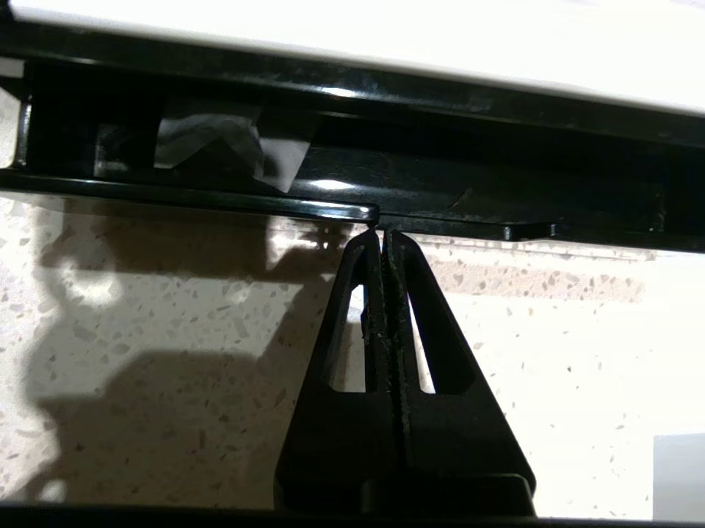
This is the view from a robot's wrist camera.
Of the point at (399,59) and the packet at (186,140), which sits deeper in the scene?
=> the packet at (186,140)
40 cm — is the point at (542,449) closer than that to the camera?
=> yes
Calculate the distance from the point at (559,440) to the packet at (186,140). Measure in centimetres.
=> 16.9 cm
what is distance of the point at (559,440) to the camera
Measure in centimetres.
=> 18.2 cm
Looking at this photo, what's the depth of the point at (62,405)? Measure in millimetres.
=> 146 mm
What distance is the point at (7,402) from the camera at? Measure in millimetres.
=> 143 mm
